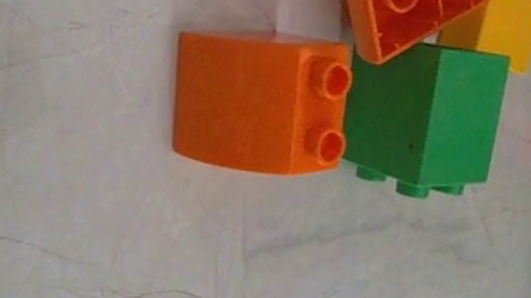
(1) Suppose a light puff of air blows the yellow brick seen at 506,26 slightly toward the camera's left. Do the yellow brick seen at 506,26 and the green brick seen at 421,124 end up closer together or further apart?
Solution: closer together
(2) The green brick seen at 421,124 is not as close as the orange lego seen at 261,99 to which side edge of the photo, left or right?
Solution: left
(3) For a person standing opposite the camera and facing it, which side of the yellow brick seen at 506,26 is the orange lego seen at 261,99 on from their point of view, right or left?
Solution: right
(4) Trimming the image from the top edge downward, which of the yellow brick seen at 506,26 or the green brick seen at 421,124 stays visible longer?
Solution: the green brick
(5) If this photo were turned upside down, which would then appear lower in it: the yellow brick seen at 506,26 or the orange lego seen at 261,99?
Solution: the yellow brick
